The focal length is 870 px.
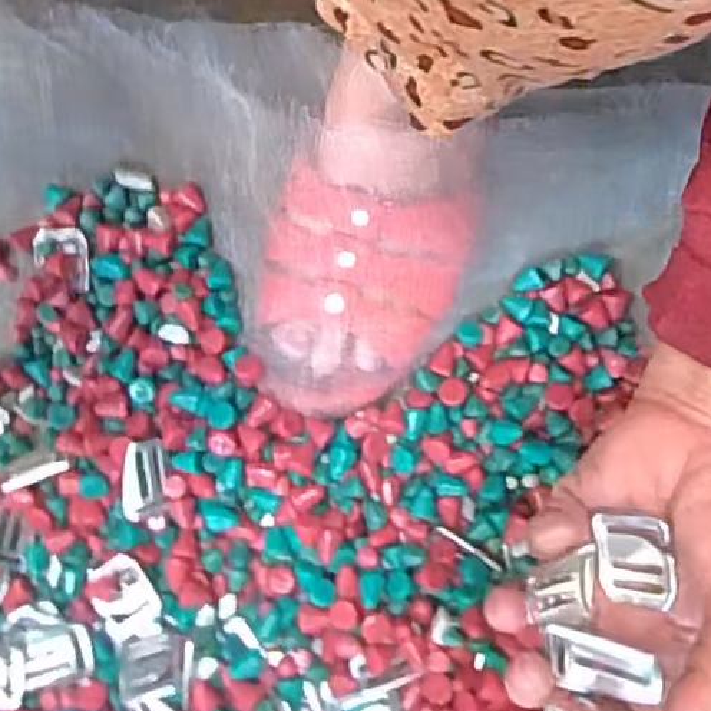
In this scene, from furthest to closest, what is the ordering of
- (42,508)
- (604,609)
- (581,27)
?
(42,508), (604,609), (581,27)

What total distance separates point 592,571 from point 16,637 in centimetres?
27.5

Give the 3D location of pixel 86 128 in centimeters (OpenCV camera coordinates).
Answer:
(-14.8, -12.5, 48.1)

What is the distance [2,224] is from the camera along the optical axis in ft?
1.576

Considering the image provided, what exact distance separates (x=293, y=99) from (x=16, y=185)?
0.171 meters

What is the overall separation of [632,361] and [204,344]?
0.732 ft

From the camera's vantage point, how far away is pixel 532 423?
17.88 inches

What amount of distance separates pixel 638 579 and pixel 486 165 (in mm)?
218

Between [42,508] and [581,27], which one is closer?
[581,27]

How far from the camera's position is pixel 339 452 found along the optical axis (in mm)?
442

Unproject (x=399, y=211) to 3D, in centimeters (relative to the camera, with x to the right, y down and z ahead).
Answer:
(2.2, -7.1, 42.9)

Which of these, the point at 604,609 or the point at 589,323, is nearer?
the point at 604,609

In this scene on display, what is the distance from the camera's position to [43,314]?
468 millimetres

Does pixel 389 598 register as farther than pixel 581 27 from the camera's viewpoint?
Yes

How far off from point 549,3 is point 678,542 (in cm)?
21.0

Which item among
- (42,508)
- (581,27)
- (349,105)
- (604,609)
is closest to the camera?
(581,27)

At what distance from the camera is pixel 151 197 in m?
0.478

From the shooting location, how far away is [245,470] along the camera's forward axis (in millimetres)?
450

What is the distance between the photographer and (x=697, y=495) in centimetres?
30.0

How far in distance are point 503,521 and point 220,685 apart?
0.525 feet

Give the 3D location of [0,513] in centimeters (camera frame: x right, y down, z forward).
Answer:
(-18.3, 8.1, 45.6)

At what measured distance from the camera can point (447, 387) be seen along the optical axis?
449 mm

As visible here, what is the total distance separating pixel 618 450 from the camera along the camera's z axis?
0.320m
